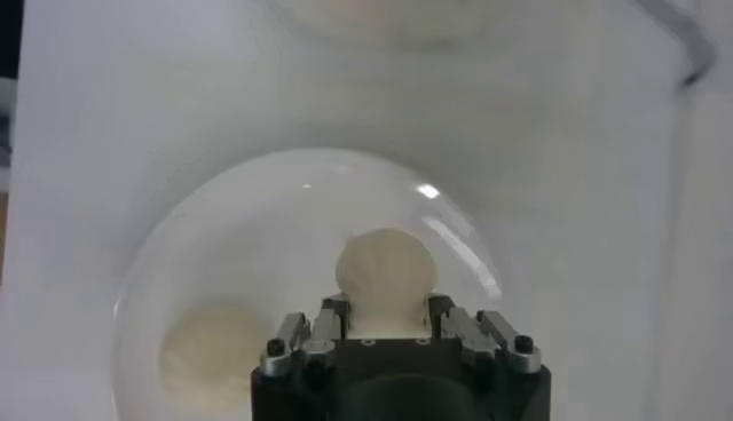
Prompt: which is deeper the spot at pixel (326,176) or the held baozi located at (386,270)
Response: the spot at pixel (326,176)

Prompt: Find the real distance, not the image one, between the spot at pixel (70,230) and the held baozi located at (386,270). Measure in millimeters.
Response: approximately 246 millimetres

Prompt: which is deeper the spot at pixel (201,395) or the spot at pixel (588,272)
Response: the spot at pixel (588,272)

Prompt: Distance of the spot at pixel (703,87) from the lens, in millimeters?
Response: approximately 395 millimetres

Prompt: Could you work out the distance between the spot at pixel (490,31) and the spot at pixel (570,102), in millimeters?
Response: approximately 105 millimetres

